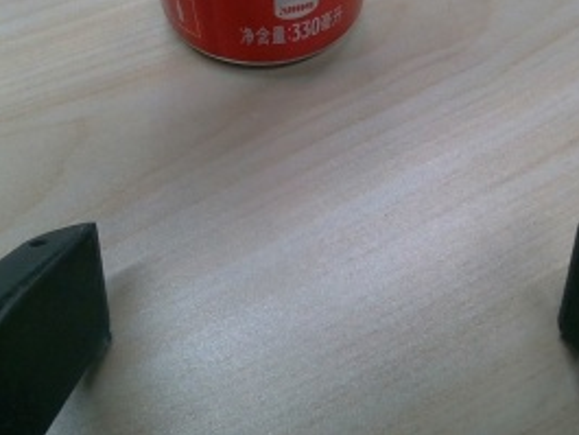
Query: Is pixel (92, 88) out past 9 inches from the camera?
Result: no
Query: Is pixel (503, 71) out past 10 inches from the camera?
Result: no
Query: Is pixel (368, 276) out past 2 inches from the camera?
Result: yes
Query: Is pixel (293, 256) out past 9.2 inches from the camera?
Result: no
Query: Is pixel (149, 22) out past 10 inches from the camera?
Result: no
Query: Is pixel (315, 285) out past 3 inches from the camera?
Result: yes
